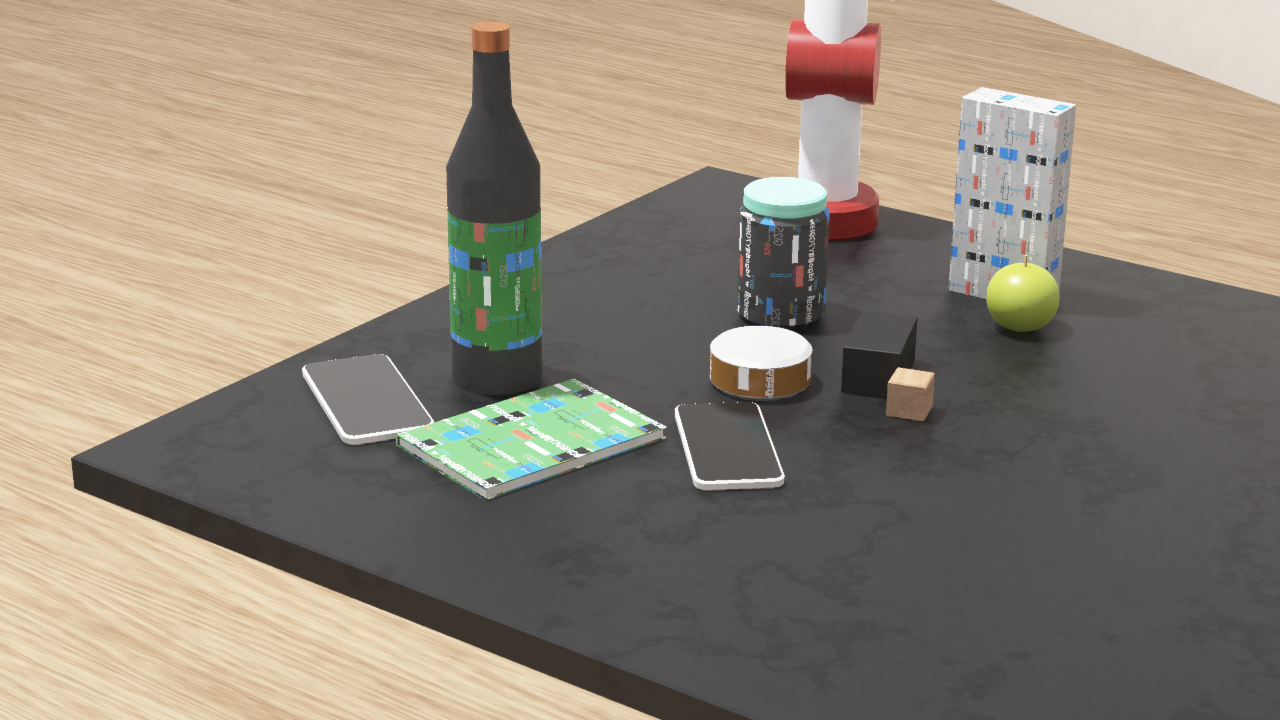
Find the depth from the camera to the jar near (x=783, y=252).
1.91 meters
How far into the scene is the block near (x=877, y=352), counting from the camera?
1.80 meters
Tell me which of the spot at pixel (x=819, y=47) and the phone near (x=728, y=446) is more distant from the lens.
The spot at pixel (x=819, y=47)
